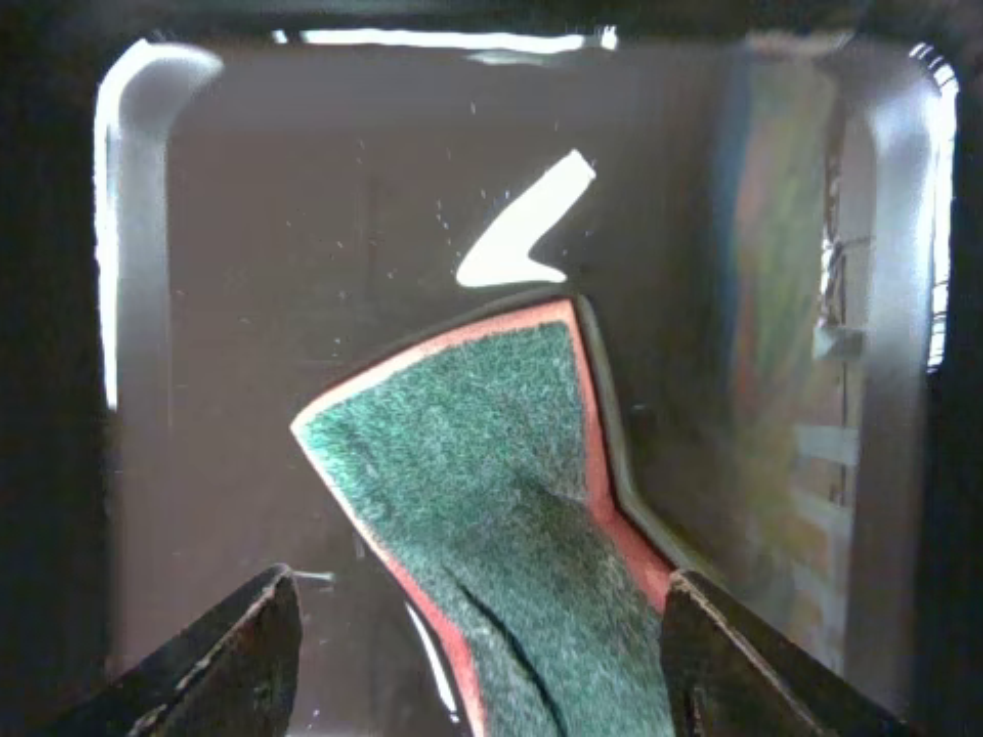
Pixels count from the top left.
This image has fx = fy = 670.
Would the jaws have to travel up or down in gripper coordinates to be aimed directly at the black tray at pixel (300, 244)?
Go up.

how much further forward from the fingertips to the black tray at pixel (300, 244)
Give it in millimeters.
Still 64 mm.

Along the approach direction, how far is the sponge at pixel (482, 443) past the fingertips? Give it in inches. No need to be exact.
Something like 1 in.

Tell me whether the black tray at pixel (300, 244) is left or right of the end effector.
Pretty sure it's left.

